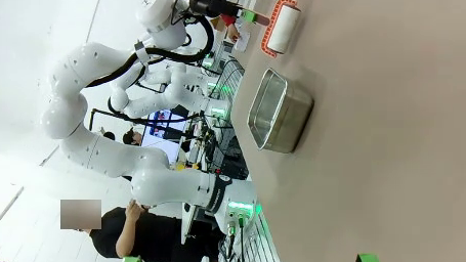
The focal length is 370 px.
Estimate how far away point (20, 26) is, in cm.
380.6
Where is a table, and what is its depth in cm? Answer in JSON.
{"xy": [440, 120], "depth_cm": 31.3}
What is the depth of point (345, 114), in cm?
49.2
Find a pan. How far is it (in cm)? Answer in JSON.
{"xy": [279, 111], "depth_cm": 58.3}
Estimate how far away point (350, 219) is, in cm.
41.5
